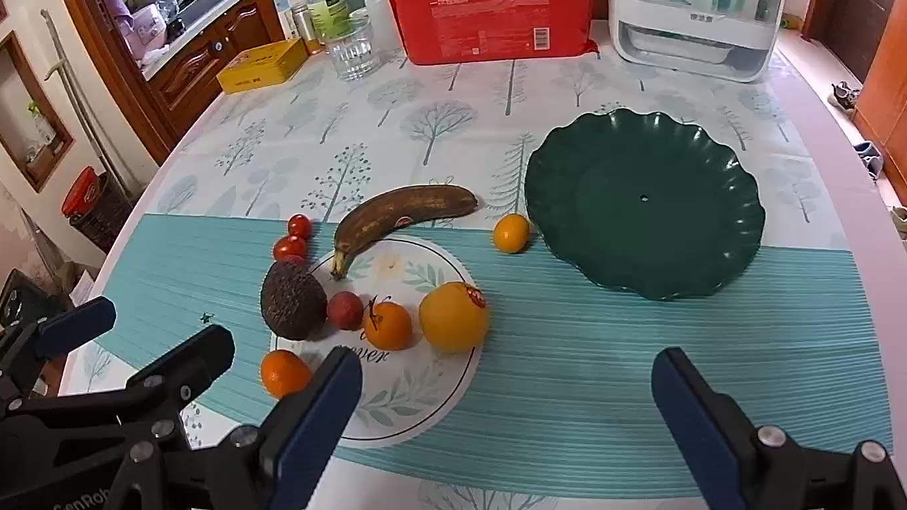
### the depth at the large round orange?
285 mm

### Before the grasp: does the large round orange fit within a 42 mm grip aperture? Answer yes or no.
no

